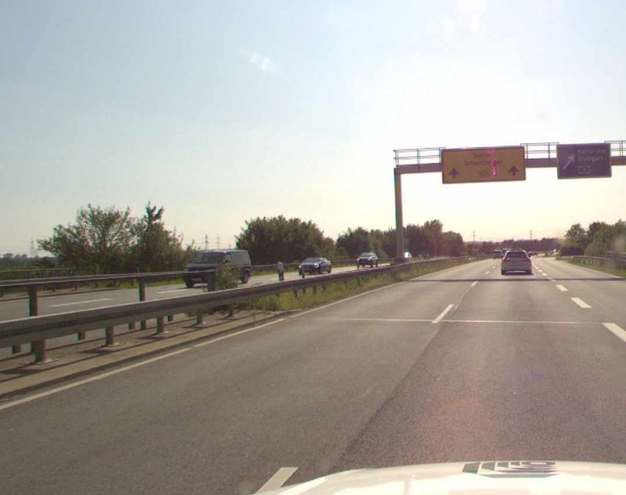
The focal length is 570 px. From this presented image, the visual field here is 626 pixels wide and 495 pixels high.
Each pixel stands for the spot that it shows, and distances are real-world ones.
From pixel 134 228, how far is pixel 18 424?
38.5m

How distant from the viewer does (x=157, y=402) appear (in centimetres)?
664

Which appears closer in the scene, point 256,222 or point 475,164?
point 475,164

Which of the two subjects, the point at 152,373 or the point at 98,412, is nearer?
the point at 98,412

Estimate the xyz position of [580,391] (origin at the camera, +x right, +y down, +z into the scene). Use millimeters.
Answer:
(2733, 1510, 5441)

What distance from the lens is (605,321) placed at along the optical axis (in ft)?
34.2

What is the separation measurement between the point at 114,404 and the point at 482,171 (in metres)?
30.4

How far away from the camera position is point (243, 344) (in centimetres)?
1038

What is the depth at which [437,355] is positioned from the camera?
805 cm

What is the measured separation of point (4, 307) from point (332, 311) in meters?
14.5

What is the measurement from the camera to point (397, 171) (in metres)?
36.1

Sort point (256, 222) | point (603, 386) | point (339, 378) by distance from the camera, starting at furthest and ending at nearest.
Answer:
point (256, 222) → point (339, 378) → point (603, 386)

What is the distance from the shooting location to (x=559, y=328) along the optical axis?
987 cm

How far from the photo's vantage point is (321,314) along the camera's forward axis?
14700 millimetres

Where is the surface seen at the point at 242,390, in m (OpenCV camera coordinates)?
(-0.70, 1.58, 6.98)

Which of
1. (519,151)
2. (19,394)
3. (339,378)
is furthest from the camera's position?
(519,151)

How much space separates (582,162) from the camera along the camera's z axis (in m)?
31.8

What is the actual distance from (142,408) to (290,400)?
4.57 ft

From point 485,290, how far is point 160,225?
28.9 m

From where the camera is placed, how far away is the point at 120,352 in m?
9.83

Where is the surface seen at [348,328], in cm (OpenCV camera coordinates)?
(76, 160, 1174)

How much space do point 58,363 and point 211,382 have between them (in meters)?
2.63

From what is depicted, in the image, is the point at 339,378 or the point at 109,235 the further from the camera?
the point at 109,235
